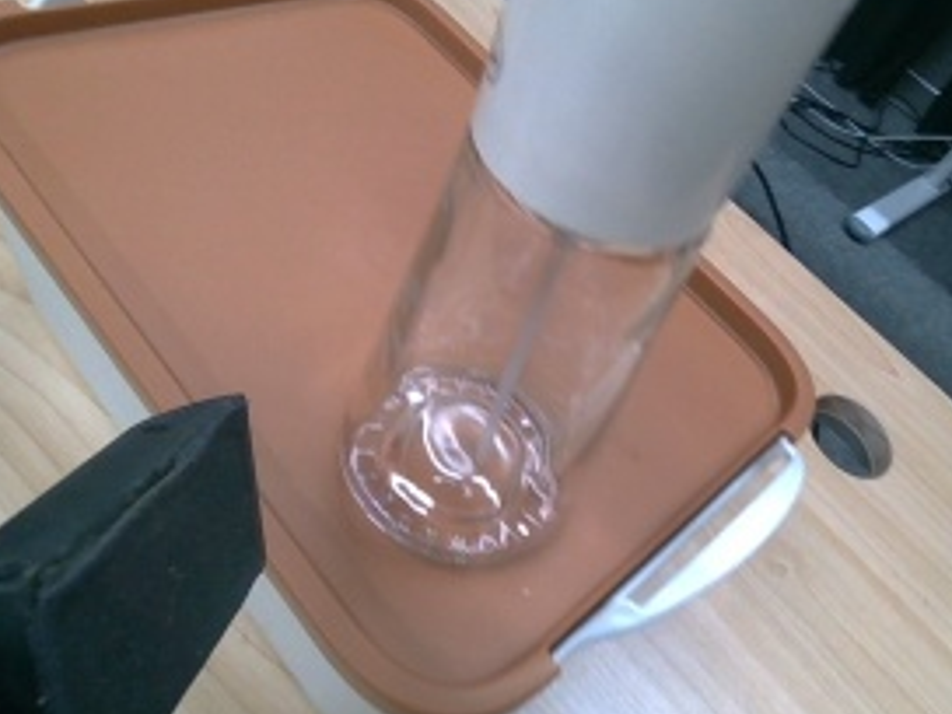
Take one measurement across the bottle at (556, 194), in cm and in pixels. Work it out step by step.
Actual span ≈ 4.2 cm
Edge pixels: (466, 143), (688, 270)
Span in pixels = √((688 − 466)² + (270 − 143)²) = 256 px
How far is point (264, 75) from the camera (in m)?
0.265
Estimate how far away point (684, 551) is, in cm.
20.6
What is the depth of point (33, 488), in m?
0.248
